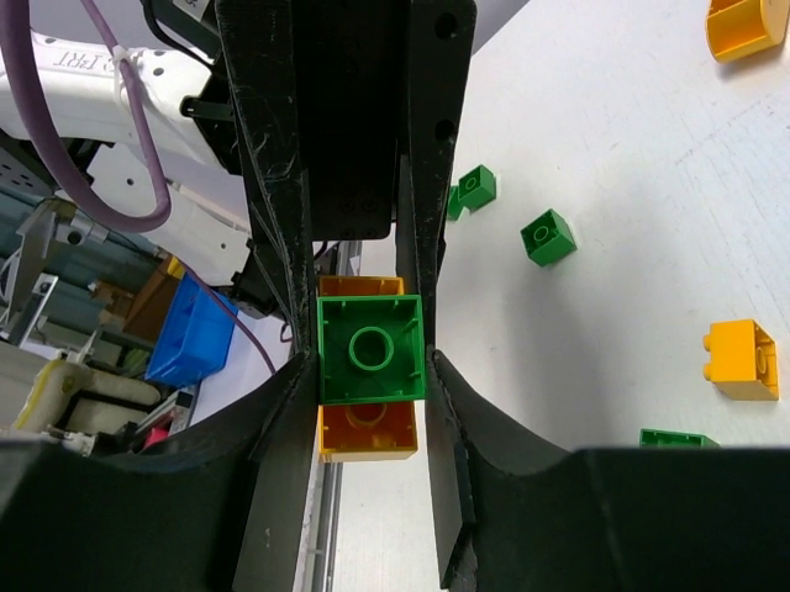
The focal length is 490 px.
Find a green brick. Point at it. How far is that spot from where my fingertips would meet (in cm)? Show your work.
Where the fingertips would meet: at (375, 357), depth ≈ 14.9 cm
Green brick: at (372, 349), depth ≈ 14.8 cm
Forward = object depth − fingertip depth = 14.8 − 14.9 = -0.1 cm
Right of the fingertips ≈ -0.1 cm
Down from the fingertips ≈ -0.2 cm
Total distance = √(forward² + right² + down²) = √((-0.1)² + (-0.1)² + (-0.2)²) = 0.2 cm
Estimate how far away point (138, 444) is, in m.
1.11
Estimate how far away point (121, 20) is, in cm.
65.9
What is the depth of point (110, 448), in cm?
113.5
